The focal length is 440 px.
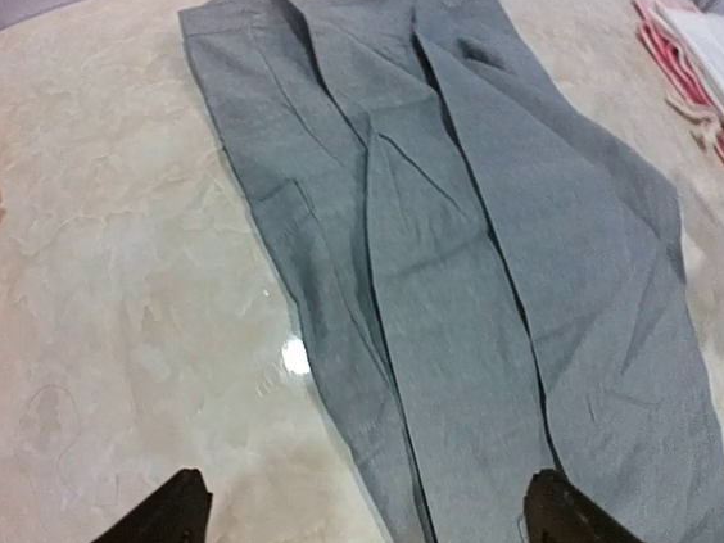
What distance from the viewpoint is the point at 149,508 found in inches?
2.79

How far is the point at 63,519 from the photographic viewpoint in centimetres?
17.5

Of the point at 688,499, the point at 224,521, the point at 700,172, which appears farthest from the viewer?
the point at 700,172

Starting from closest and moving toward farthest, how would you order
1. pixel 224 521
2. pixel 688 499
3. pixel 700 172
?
1. pixel 224 521
2. pixel 688 499
3. pixel 700 172

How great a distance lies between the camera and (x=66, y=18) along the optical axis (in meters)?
0.279

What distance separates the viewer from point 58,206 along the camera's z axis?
22.9 cm

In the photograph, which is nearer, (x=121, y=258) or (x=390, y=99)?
(x=121, y=258)

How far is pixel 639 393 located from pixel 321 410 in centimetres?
19.6

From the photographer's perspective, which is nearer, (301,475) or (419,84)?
(301,475)

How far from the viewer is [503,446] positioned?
213 millimetres

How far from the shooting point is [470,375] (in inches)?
8.66

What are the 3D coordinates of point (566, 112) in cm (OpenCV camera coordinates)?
(14.6, -11.4, 27.4)

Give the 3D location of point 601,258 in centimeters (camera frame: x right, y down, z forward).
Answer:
(14.8, -0.8, 24.2)

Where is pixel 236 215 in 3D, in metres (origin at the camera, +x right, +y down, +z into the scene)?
(-0.073, -0.033, 0.245)

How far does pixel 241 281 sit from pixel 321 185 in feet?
0.232

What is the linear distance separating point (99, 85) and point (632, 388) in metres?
0.418

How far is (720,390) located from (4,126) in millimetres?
592

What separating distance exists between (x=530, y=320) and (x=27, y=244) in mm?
305

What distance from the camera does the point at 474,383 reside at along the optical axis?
21.9 cm

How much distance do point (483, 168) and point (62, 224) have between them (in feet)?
0.850

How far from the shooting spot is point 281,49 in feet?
0.865

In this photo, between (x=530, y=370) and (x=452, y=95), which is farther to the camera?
(x=452, y=95)

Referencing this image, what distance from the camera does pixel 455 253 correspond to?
236mm
